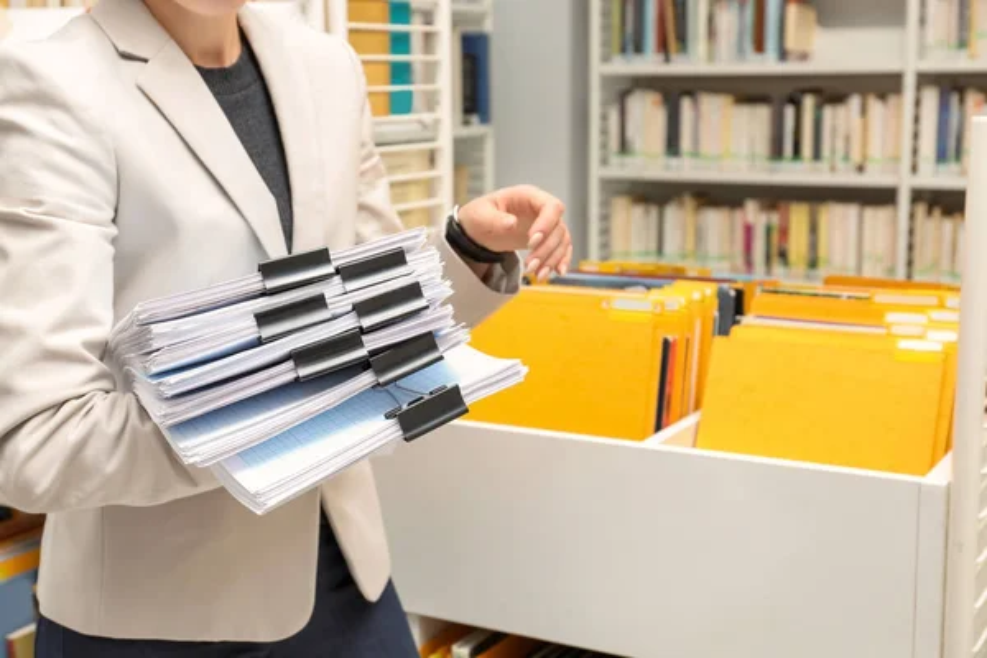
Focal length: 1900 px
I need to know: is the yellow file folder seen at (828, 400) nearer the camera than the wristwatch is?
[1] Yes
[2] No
[2]

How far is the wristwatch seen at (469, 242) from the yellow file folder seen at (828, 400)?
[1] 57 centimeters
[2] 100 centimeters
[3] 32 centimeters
[1]

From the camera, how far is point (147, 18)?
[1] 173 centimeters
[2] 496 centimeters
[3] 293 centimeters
[1]

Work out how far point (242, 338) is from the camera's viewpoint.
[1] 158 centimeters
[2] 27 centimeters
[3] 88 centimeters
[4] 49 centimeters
[1]

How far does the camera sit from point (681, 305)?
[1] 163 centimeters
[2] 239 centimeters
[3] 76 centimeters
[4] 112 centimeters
[2]

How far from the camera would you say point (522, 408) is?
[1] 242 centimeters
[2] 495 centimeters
[1]

